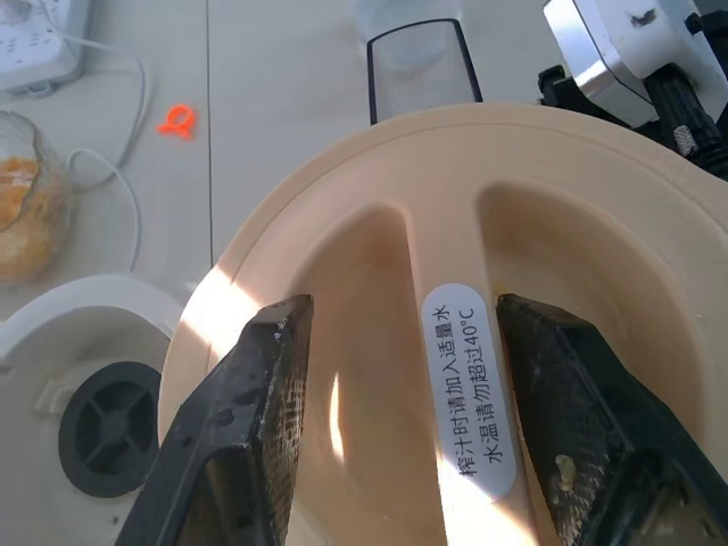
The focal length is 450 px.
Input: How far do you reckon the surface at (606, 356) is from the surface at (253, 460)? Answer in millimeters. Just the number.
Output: 57
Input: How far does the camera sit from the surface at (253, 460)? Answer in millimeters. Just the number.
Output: 60
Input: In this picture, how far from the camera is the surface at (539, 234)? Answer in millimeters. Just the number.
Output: 117
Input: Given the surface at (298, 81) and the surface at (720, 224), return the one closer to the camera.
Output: surface at (720, 224)
